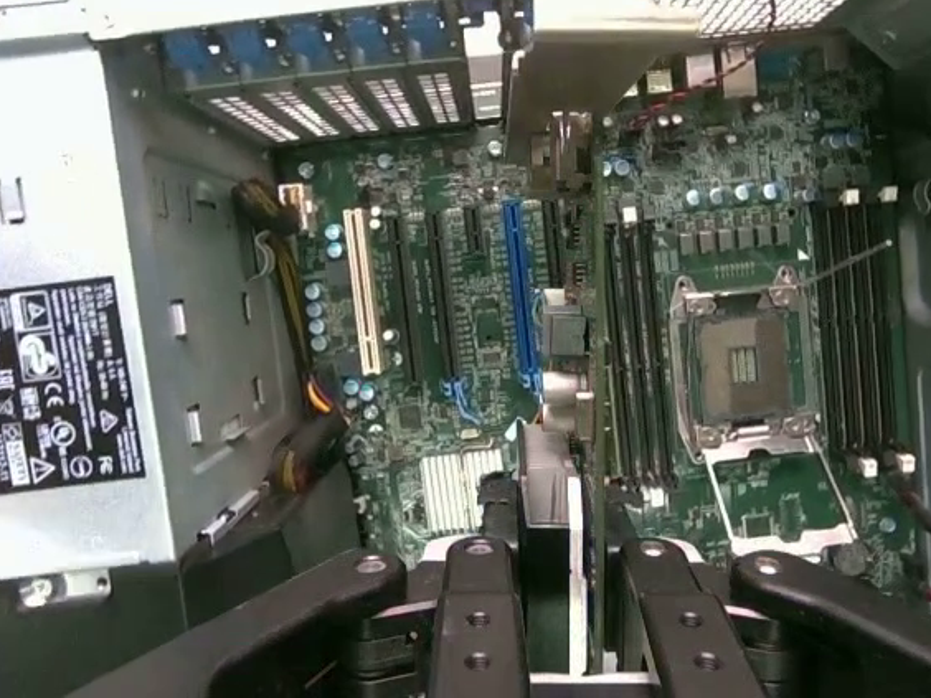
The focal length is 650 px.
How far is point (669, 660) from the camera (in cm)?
7.6
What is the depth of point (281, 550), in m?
0.238
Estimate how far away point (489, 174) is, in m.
0.344
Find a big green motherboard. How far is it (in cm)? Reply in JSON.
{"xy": [738, 212], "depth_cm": 34.7}
